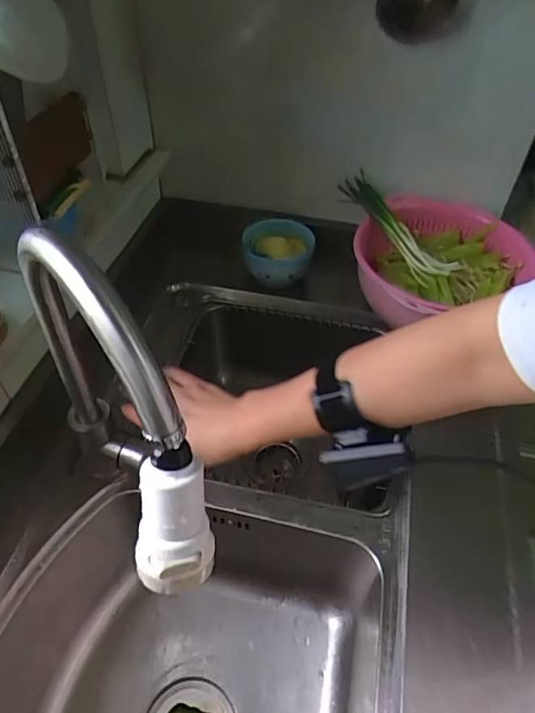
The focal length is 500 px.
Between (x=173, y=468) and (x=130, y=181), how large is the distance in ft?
1.915

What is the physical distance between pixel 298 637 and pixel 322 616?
0.040 meters

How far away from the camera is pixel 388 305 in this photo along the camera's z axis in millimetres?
667

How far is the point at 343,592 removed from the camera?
628mm

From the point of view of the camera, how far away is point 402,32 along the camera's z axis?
0.590 m

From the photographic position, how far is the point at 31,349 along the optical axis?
1.845ft

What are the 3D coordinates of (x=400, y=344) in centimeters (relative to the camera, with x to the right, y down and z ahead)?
(10.0, -0.9, 37.6)

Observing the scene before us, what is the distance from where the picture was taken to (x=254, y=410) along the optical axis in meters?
0.443

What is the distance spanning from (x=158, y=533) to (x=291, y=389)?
0.536 feet

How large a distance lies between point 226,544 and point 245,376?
0.305m

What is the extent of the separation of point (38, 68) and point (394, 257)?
20.69 inches

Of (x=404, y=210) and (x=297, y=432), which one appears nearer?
(x=297, y=432)

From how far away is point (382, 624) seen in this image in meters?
0.498

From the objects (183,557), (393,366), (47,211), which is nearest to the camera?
(183,557)

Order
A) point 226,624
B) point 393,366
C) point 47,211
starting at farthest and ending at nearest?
1. point 226,624
2. point 47,211
3. point 393,366

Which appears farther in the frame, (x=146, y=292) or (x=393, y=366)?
(x=146, y=292)

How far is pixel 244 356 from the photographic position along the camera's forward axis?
0.853 meters

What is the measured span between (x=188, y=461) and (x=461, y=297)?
538mm

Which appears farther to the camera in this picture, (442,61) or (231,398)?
(442,61)

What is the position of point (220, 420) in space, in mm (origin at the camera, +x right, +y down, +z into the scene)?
(-43, 59, 461)

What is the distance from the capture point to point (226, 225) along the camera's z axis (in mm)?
818

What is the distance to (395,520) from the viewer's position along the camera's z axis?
1.828ft

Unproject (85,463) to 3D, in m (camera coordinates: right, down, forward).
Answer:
(-0.204, 0.120, 0.561)
